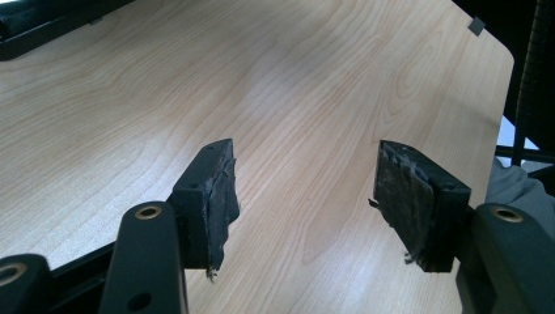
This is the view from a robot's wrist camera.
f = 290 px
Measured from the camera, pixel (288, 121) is 23.3 cm away.
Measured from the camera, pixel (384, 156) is 10.1 cm away.
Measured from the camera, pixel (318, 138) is 23.8 cm away.
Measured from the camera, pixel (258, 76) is 24.1 cm away.
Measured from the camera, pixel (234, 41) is 24.8 cm away.
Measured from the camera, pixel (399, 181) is 9.1 cm away.
